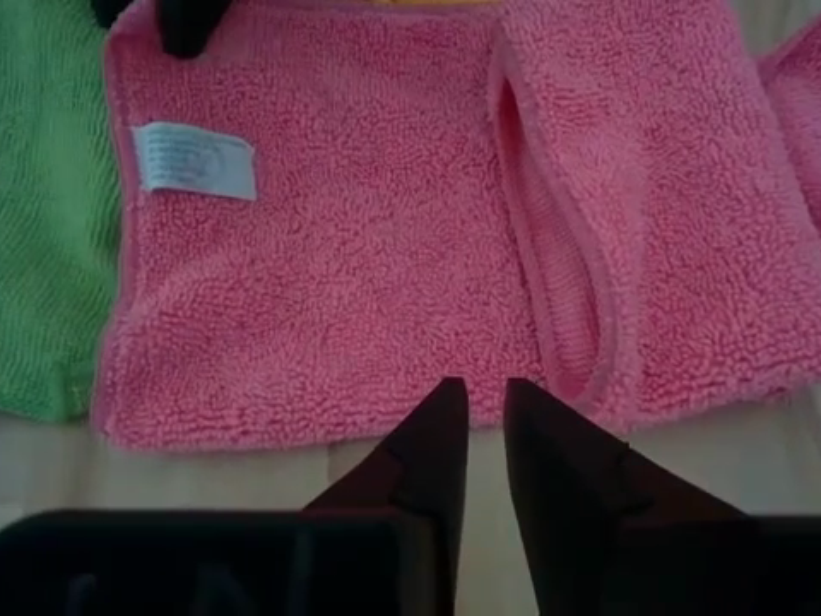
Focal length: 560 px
The camera sees the green towel seen at [4, 165] at a depth of 179 mm.
The breadth of the white care label is about 20 mm.
The pink towel seen at [520, 214] sits 170 mm from the camera.
